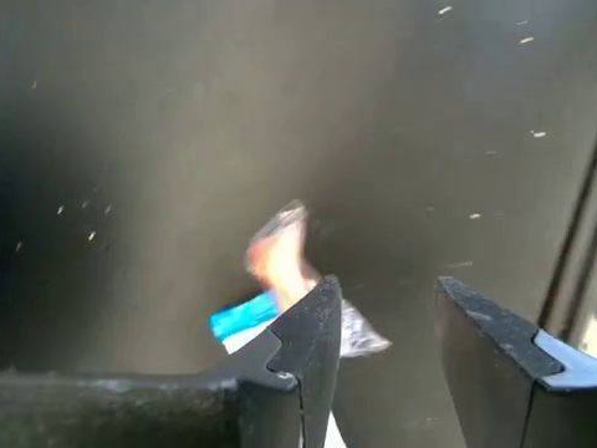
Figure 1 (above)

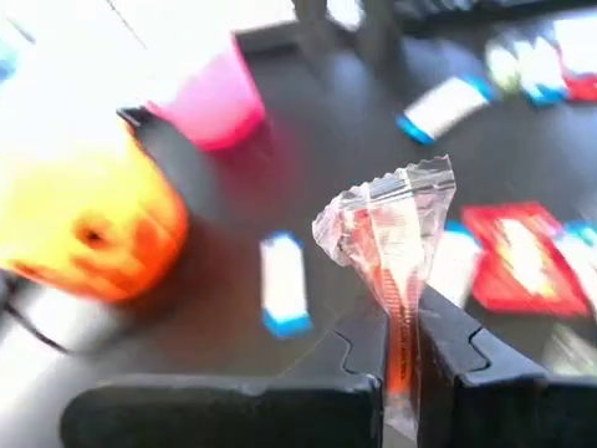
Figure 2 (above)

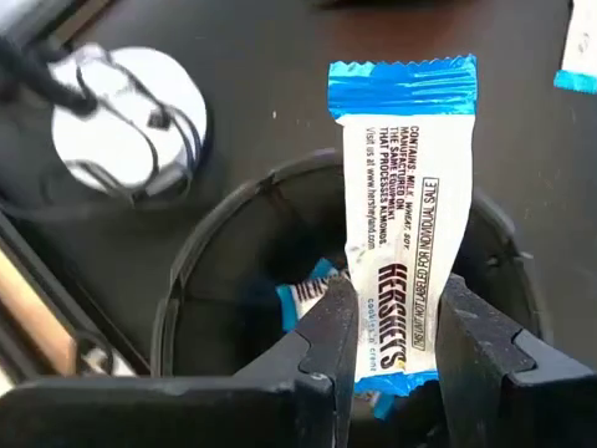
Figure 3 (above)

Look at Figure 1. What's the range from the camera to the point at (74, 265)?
The distance between the lens and the point at (74, 265) is 18.3cm.
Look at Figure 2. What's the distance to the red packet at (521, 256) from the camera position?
The distance between the lens and the red packet at (521, 256) is 27.6cm.
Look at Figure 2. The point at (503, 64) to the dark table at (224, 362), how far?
The real-world distance between the point at (503, 64) and the dark table at (224, 362) is approximately 41.2cm.
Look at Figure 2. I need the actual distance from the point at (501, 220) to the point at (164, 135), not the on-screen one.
The vector from the point at (501, 220) to the point at (164, 135) has a length of 50.9cm.
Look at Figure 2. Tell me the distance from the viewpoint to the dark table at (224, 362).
The range from the camera to the dark table at (224, 362) is 34.8cm.
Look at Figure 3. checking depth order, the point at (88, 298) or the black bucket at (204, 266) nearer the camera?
The nearer to the camera, of the point at (88, 298) and the black bucket at (204, 266), is the black bucket at (204, 266).
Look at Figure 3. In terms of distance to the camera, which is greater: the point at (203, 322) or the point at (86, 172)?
Given the point at (203, 322) and the point at (86, 172), the farther one from the lens is the point at (86, 172).
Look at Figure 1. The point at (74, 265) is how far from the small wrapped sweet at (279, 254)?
The point at (74, 265) lies at a distance from the small wrapped sweet at (279, 254) of about 8.8cm.
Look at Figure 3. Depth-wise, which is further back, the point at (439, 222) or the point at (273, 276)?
Looking at the point at (439, 222) and the point at (273, 276), the one further back is the point at (273, 276).
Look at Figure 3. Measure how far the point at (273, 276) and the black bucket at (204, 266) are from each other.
Measured in 3D, the distance from the point at (273, 276) to the black bucket at (204, 266) is 5.2cm.
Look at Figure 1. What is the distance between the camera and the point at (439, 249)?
The distance from the camera to the point at (439, 249) is 18.0cm.
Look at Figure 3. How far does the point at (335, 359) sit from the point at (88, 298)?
The 3D distance between the point at (88, 298) and the point at (335, 359) comes to 34.4cm.
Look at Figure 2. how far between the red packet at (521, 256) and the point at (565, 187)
The actual distance between the red packet at (521, 256) and the point at (565, 187) is close to 8.4cm.
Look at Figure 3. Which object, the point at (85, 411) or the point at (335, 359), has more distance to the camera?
As for the point at (85, 411) and the point at (335, 359), the farther away is the point at (335, 359).
